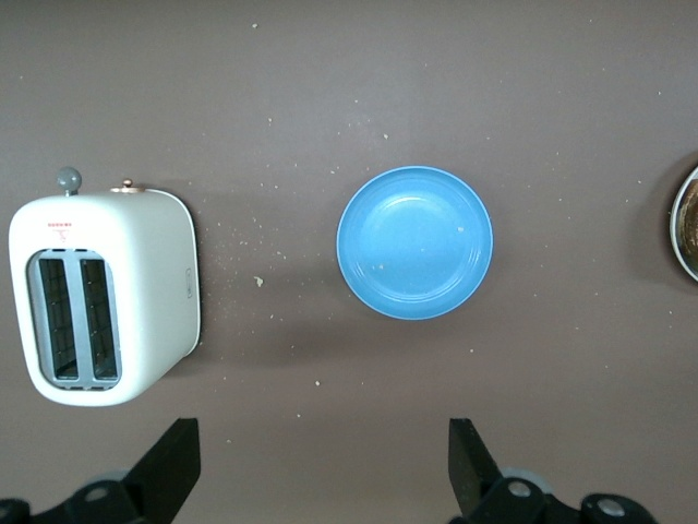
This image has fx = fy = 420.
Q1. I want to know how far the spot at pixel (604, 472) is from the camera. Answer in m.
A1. 0.619m.

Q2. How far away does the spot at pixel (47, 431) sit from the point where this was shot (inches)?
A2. 24.7in.

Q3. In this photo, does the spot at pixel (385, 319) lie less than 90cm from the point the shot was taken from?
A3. Yes.

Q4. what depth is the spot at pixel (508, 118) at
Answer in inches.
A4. 20.8in.

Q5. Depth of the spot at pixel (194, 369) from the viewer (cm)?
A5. 60.4cm.

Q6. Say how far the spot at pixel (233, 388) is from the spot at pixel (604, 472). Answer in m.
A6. 0.559m.

